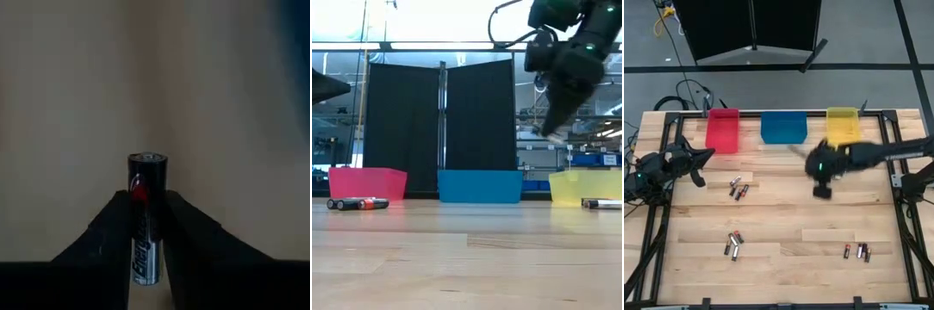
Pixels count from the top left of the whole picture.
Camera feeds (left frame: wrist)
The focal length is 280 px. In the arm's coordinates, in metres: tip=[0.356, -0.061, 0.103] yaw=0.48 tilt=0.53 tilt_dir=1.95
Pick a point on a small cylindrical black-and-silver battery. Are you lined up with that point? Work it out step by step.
Small cylindrical black-and-silver battery: pixel (146, 215)
Spot straight below the gripper: (122, 203)
Offset right in the picture ~ -0.002 m
Offset up in the picture ~ -0.004 m
Picture right, in the arm's axes = (cos(yaw), sin(yaw)) = (cos(0.48), sin(0.48)) = (0.887, 0.462)
Picture up, in the arm's axes = (-sin(yaw), cos(yaw)) = (-0.462, 0.887)
Move = offset right * picture right + offset up * picture up = -0.002 * (0.887, 0.462) + (-0.004) * (-0.462, 0.887) = (0.000, -0.004) m
Target = tip + move = (0.356, -0.061) + (0.000, -0.004) = (0.356, -0.065) m
Distance to move = sqrt(0.000**2 + (-0.004)**2) = 0.004 m
Lined up (within 0.02 m)? 0.004 < 0.02, so yes
